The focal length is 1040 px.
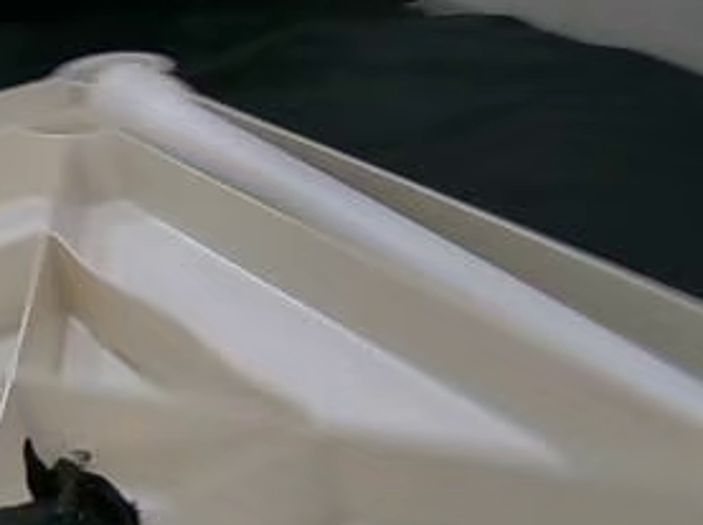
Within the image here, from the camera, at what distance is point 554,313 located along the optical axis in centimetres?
29.2

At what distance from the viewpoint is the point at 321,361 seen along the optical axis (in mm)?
334

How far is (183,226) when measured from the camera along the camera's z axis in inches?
16.65

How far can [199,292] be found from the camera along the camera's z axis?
0.38 metres

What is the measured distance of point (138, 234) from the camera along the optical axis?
16.82 inches

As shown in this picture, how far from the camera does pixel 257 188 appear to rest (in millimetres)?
395

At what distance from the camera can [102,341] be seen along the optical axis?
35.2 centimetres

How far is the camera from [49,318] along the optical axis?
0.35m

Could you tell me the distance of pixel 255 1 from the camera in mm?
806
